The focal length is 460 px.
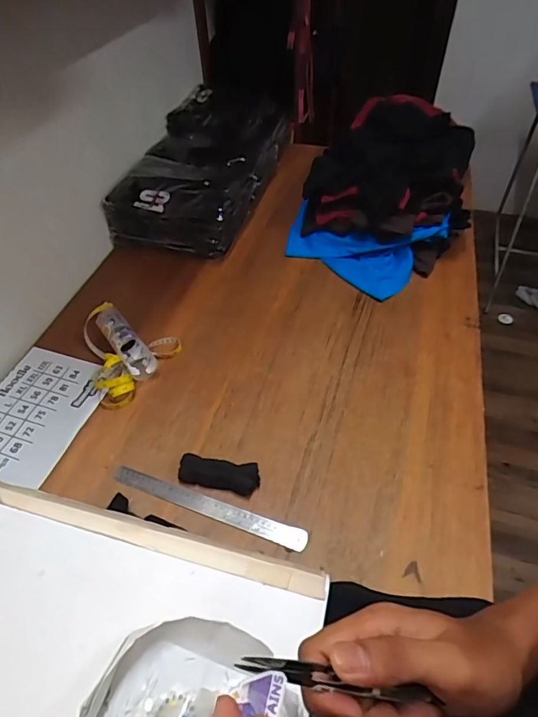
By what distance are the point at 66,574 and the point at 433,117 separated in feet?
4.592

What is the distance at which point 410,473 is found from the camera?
77.4 centimetres

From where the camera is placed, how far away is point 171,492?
74.3cm

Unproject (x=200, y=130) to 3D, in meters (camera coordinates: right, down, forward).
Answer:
(-0.194, -0.646, 1.304)

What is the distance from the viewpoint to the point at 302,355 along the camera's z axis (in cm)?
94.1

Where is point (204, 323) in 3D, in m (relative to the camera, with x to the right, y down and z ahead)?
(-0.139, -0.076, 0.996)

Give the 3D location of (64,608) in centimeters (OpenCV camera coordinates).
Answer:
(-21.5, 26.2, 48.4)

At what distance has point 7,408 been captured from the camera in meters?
0.855

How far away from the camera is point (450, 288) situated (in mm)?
1088

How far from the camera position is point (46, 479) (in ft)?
2.515

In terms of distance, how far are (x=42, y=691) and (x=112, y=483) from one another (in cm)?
34.1

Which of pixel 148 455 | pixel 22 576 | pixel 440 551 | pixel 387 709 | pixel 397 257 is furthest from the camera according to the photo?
pixel 397 257

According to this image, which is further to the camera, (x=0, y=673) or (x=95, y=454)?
(x=95, y=454)

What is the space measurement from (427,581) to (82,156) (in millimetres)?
1330

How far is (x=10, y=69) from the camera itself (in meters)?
1.106

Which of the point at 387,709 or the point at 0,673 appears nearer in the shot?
the point at 387,709

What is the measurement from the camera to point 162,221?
1084mm

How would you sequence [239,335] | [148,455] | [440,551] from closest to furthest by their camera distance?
[440,551], [148,455], [239,335]

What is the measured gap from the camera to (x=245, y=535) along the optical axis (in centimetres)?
69.7

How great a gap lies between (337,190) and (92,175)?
0.723m

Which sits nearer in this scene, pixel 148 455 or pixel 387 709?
pixel 387 709

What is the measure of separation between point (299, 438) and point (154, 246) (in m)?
0.644

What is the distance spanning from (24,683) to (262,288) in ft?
2.598
